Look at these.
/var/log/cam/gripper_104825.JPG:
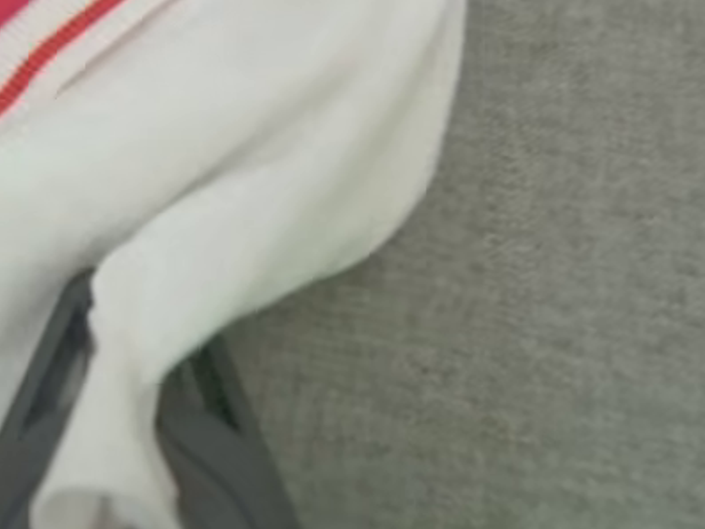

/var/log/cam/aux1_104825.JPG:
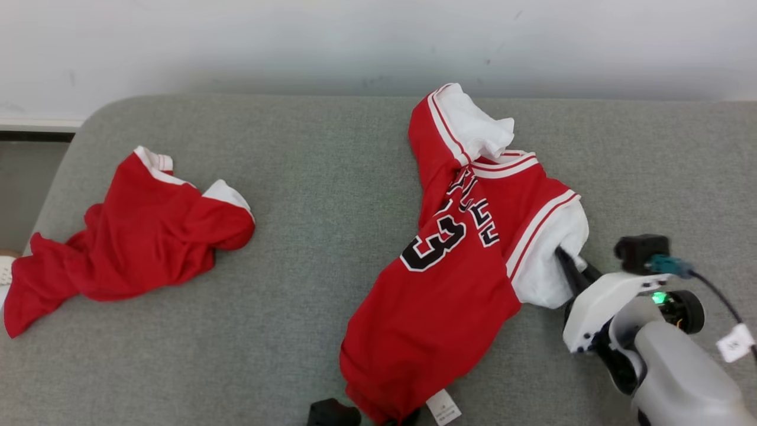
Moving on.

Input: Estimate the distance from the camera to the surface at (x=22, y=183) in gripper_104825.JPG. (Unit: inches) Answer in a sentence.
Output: In camera coordinates, the surface at (x=22, y=183) in gripper_104825.JPG has a depth of 3.6 inches.
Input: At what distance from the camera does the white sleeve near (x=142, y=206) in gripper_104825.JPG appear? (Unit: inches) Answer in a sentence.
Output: The range from the camera to the white sleeve near (x=142, y=206) in gripper_104825.JPG is 3.7 inches.
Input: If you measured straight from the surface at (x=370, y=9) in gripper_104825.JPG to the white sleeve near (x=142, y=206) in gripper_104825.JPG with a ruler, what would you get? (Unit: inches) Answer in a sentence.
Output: The actual distance between the surface at (x=370, y=9) in gripper_104825.JPG and the white sleeve near (x=142, y=206) in gripper_104825.JPG is close to 1.6 inches.
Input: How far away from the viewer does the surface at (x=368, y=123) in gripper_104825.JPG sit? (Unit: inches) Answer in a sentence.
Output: Along the camera's viewing axis, the surface at (x=368, y=123) in gripper_104825.JPG is 4.1 inches out.
